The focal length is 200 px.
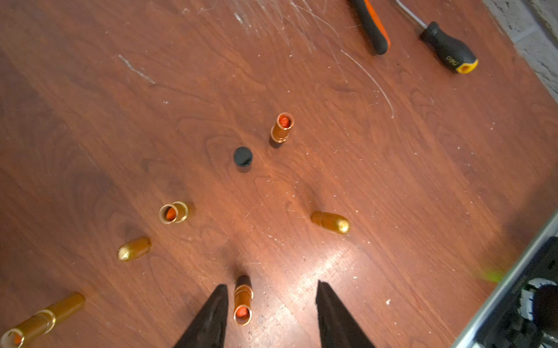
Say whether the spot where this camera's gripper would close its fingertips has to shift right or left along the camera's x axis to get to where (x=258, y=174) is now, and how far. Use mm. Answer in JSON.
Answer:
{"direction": "left", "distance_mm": 21}

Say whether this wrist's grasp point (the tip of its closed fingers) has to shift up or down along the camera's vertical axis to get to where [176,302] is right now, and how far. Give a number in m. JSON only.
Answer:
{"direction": "down", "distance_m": 0.083}

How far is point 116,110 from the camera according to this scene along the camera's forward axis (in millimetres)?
233

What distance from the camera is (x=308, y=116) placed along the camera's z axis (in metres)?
0.265

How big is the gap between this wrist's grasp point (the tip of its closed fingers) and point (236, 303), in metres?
0.111

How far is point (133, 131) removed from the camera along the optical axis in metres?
0.234

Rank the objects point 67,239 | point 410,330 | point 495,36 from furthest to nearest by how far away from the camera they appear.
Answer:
1. point 495,36
2. point 410,330
3. point 67,239

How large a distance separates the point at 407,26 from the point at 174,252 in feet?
1.461

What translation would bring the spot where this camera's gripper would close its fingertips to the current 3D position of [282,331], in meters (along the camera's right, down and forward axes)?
(0.009, 0.123, 0.144)

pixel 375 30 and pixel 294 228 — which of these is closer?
pixel 294 228

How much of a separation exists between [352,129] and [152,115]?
0.855ft

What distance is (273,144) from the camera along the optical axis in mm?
248

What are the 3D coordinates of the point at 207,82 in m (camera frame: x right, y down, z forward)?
(-0.086, -0.116, 0.250)

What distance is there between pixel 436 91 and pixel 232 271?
383mm

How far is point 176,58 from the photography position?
0.246 m

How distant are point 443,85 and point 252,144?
309mm

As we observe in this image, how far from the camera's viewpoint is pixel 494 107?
0.314m

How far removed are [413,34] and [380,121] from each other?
5.76 inches

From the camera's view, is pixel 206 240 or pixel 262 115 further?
pixel 262 115

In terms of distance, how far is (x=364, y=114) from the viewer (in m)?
0.279

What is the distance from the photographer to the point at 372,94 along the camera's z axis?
0.283m

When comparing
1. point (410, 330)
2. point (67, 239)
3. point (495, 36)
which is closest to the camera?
point (67, 239)

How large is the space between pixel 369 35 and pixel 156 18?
0.287m

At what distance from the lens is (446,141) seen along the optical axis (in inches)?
11.63

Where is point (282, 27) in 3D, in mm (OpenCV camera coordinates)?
(11, -195, 268)

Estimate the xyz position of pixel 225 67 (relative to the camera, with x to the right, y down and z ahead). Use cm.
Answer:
(-6.3, -13.6, 25.4)

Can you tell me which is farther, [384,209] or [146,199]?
[384,209]
